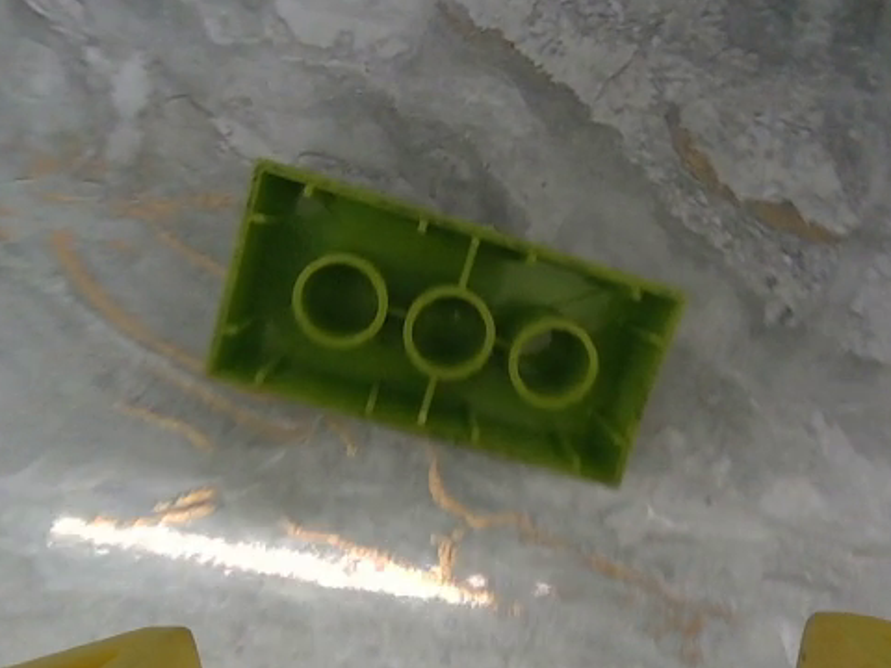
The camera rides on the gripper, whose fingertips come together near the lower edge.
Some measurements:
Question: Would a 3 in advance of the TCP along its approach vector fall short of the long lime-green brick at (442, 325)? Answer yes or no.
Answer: no

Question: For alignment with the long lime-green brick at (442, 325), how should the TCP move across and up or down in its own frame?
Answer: 0.3 in to the left, 1.3 in up

